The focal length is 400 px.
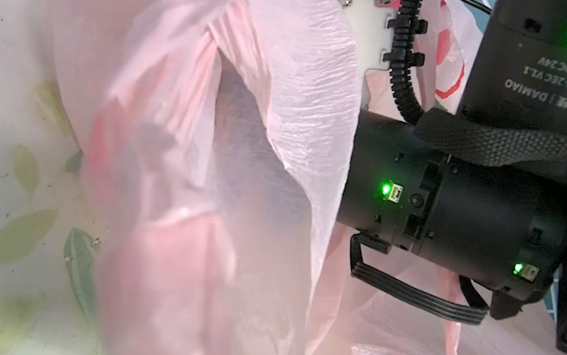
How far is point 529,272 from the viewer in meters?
0.148

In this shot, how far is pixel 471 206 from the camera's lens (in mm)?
150

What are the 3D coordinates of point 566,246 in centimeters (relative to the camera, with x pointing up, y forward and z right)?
(-2.2, 14.2, 9.7)

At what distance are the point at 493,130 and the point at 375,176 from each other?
0.046 meters

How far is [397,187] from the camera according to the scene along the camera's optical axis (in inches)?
6.34

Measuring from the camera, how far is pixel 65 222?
21.1cm

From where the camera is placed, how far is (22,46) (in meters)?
0.216

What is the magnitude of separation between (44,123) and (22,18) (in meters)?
0.058

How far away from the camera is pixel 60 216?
210 mm

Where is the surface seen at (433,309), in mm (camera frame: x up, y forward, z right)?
(-53, 175, 64)

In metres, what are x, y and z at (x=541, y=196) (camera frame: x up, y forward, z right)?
(-0.007, 0.145, 0.091)

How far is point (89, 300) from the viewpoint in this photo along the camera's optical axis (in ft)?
0.693

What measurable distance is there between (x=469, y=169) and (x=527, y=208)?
23 millimetres

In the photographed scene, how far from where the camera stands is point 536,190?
0.146 meters

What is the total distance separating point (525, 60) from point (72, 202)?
216 mm

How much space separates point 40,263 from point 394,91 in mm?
191

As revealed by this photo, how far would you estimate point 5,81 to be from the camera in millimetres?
206
